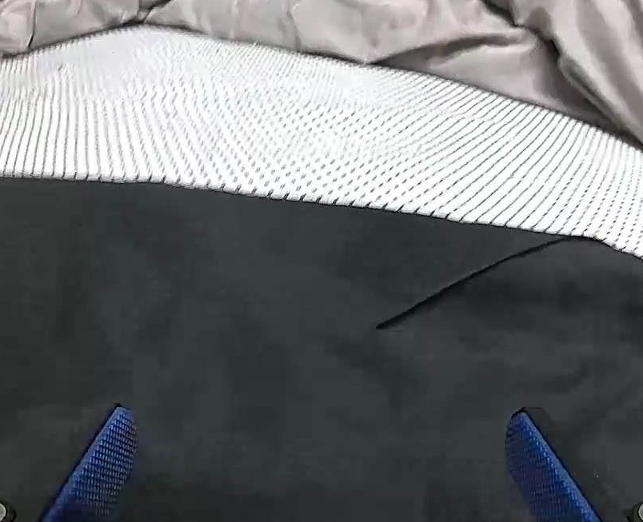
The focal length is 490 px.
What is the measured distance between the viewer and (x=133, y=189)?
266mm

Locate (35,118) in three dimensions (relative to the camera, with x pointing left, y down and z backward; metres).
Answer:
(0.265, -0.134, -0.389)

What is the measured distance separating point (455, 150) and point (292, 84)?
176mm

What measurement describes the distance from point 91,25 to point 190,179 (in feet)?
1.408

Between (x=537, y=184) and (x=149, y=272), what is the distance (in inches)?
11.45

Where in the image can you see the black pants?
[219, 336]

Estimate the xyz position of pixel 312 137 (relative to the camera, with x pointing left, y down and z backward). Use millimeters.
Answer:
(7, -97, -378)

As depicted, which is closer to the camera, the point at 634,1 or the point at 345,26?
the point at 634,1

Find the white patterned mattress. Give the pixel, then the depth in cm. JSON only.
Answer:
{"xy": [219, 113], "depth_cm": 39.8}

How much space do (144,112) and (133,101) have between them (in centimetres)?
3.1

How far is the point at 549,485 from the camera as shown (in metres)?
0.085

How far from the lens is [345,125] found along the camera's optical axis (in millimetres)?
397

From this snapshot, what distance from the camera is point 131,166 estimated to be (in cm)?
33.0

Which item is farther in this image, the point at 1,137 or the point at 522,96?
the point at 522,96

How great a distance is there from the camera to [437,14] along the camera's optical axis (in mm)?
500

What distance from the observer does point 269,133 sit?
14.83 inches

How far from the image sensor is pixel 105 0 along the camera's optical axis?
0.565 meters

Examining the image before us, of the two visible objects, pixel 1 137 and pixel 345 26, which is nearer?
pixel 1 137

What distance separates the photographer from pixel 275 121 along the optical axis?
1.289ft
